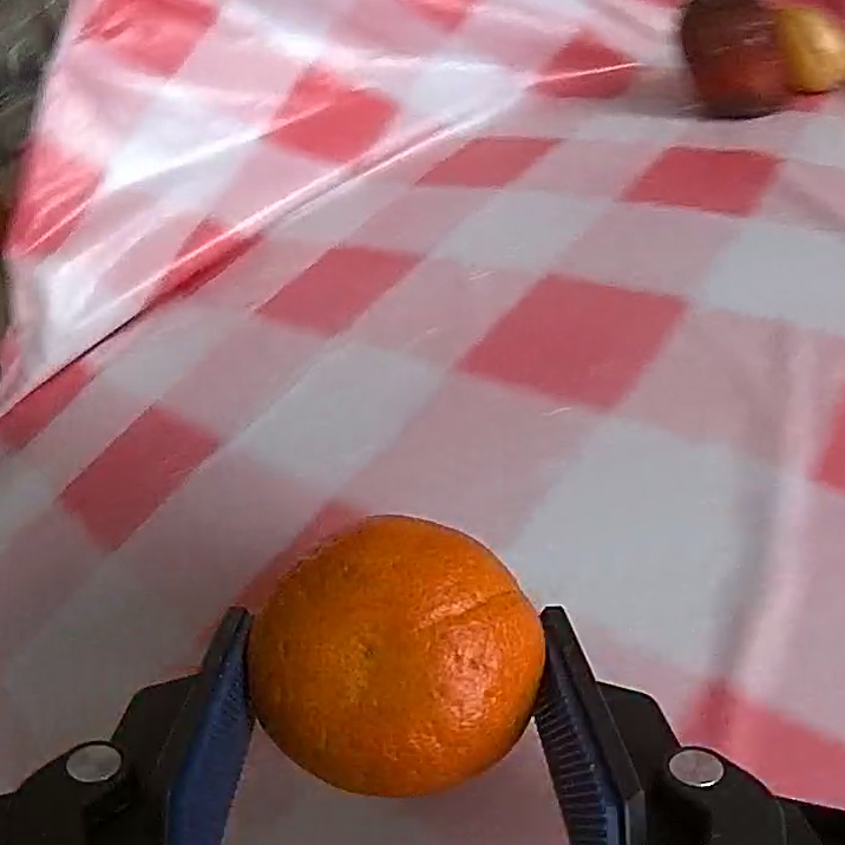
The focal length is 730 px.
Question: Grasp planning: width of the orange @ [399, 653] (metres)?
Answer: Roughly 0.04 metres.

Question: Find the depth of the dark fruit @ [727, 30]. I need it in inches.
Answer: It's roughly 10 inches from the lens.

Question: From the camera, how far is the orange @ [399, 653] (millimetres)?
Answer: The camera is 99 millimetres from the orange @ [399, 653].

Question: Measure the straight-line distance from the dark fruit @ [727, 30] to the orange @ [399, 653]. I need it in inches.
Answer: I get 12 inches.

